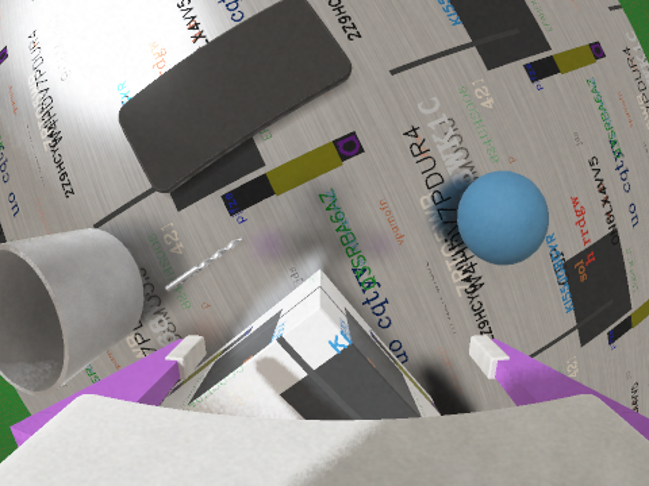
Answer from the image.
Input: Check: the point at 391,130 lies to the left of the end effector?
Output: No.
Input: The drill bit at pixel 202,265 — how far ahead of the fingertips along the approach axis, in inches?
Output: Roughly 4.1 inches.
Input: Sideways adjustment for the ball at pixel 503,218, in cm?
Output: 8.7 centimeters to the right, roughly.
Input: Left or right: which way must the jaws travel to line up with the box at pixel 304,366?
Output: Easy: left.
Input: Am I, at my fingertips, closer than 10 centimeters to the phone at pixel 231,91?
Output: No.
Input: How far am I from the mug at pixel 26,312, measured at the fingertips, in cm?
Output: It measures 22.5 centimeters.
